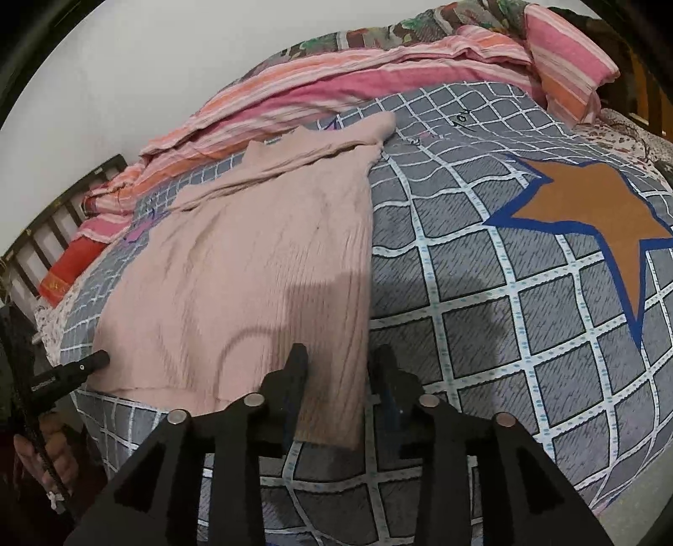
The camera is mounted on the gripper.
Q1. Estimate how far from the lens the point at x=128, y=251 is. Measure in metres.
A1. 0.369 metres

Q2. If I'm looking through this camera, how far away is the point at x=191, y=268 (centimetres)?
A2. 18.7 centimetres

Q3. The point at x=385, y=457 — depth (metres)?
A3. 0.095 metres

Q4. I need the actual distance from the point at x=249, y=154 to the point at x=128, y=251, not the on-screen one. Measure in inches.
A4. 12.2 inches

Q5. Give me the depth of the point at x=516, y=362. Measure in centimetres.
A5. 9.3 centimetres

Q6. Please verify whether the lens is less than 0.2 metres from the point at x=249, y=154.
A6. no

